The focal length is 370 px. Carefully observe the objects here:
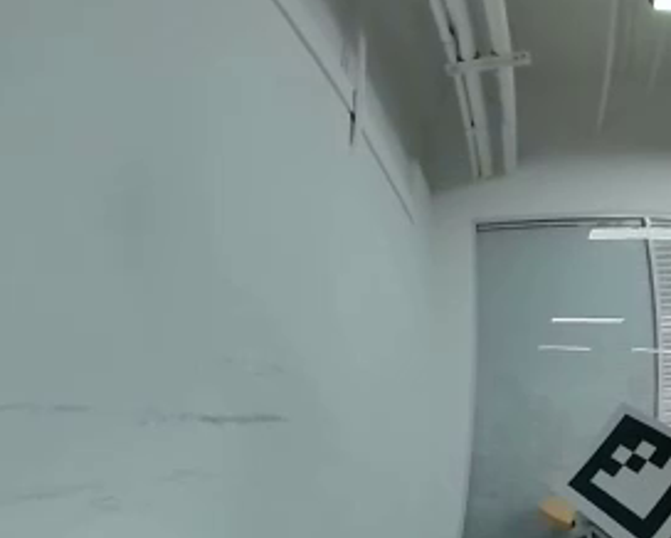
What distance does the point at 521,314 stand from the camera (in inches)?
78.06

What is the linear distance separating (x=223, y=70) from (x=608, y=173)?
2196 mm

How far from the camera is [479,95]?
1.907 m

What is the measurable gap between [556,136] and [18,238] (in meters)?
2.598

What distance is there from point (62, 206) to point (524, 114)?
2538 mm

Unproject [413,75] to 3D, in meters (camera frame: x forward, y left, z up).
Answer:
(2.227, -0.454, 1.161)

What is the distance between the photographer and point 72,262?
435 millimetres

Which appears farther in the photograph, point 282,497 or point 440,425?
point 440,425

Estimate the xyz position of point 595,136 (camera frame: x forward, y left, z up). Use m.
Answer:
(2.105, -1.552, 0.885)

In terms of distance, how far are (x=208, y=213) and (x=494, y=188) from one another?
6.367 feet

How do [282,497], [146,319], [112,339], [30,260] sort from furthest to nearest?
[282,497] > [146,319] > [112,339] > [30,260]

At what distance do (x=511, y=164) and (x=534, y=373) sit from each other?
4.001 feet

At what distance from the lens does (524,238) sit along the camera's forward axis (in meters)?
2.092

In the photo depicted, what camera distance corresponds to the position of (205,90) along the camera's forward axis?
74.4 cm

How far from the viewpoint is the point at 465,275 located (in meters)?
2.110

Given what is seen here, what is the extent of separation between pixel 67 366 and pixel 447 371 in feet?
6.255

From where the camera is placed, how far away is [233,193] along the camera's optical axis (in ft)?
2.555

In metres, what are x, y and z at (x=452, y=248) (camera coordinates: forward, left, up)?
(2.176, -0.673, 0.136)

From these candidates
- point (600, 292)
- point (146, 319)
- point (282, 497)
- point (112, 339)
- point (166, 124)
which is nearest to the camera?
point (112, 339)

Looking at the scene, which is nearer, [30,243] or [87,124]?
[30,243]

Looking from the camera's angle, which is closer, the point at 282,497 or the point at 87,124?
the point at 87,124

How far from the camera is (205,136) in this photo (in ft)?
2.379

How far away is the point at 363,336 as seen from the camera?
1.266 meters
